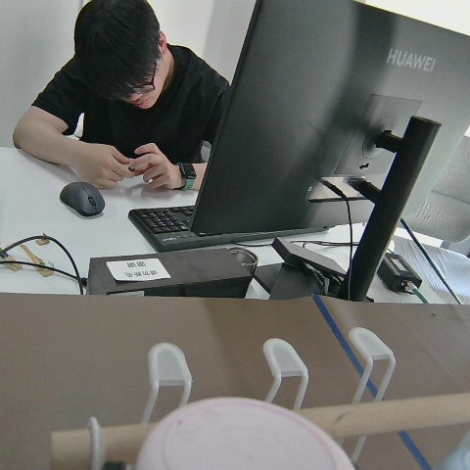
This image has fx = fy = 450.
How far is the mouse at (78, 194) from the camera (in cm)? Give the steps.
True size ≈ 9.3 cm
Edges: (65, 185), (102, 210)
Size in pixels = √((102 - 65)² + (210 - 185)²) = 45 px
Distance from the camera = focal length × true size / size in pixels = 450 × 9.3 / 45 = 93.0 cm
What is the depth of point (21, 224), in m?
0.793
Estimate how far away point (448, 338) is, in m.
0.579
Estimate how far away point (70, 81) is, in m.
1.169
